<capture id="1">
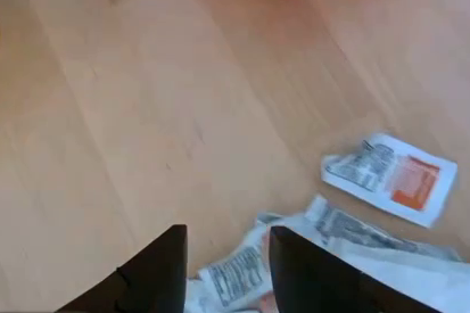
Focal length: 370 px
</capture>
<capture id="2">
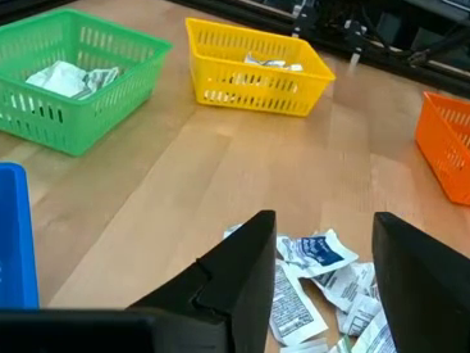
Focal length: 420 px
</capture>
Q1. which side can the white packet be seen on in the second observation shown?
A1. right

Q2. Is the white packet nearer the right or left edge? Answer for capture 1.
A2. right

